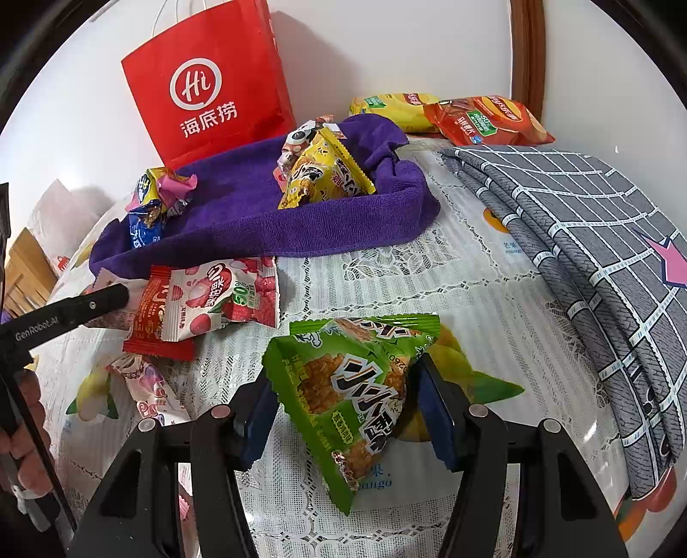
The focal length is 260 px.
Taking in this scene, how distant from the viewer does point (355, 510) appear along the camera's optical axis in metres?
0.08

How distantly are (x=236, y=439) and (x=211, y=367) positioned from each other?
0.08 metres

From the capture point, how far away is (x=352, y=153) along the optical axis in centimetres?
27.8

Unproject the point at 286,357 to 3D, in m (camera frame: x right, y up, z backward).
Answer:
(-0.023, -0.024, -0.092)

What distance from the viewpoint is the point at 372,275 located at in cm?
16.5

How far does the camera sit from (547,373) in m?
0.10

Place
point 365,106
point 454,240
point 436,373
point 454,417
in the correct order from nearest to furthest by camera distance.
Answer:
1. point 454,417
2. point 436,373
3. point 454,240
4. point 365,106

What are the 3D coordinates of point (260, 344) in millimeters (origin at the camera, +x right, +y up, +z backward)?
(-50, -29, -142)

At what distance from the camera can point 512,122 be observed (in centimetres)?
25.5

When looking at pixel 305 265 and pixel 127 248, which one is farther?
pixel 127 248

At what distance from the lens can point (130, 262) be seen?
174mm

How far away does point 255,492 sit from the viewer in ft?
0.29

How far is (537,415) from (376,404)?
0.08 meters

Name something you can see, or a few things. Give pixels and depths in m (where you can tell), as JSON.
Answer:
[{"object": "lace-covered tabletop", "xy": [386, 279]}, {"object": "purple towel", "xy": [257, 215]}, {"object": "green triangular snack pack", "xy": [352, 399], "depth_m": 0.090}, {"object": "folded grey checked cloth", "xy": [592, 241]}, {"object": "yellow snack pack", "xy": [322, 176], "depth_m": 0.171}, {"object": "red paper bag", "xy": [206, 82]}]

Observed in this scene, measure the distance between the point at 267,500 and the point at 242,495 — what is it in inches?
0.49

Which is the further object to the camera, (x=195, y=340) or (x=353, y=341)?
(x=195, y=340)

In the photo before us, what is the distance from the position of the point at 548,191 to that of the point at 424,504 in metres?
0.23

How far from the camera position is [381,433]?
0.09 m
